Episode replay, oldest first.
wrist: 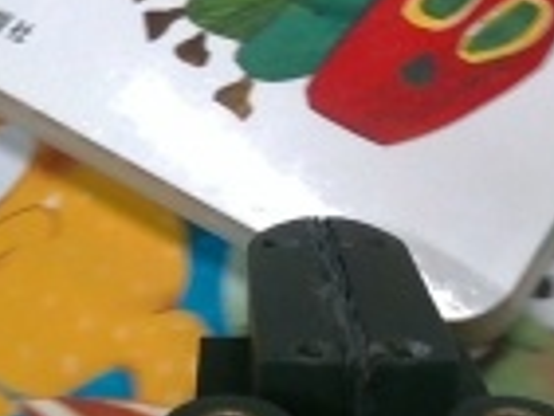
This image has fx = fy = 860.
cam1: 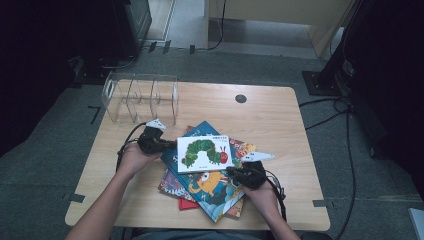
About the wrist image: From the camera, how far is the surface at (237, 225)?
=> 99mm, roughly.
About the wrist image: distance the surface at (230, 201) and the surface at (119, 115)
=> Best guess: 22mm.
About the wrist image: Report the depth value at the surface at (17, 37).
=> It's roughly 130mm from the lens.
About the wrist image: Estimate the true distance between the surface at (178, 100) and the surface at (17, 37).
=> About 36mm apart.
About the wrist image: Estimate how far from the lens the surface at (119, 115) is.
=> That's 111mm.
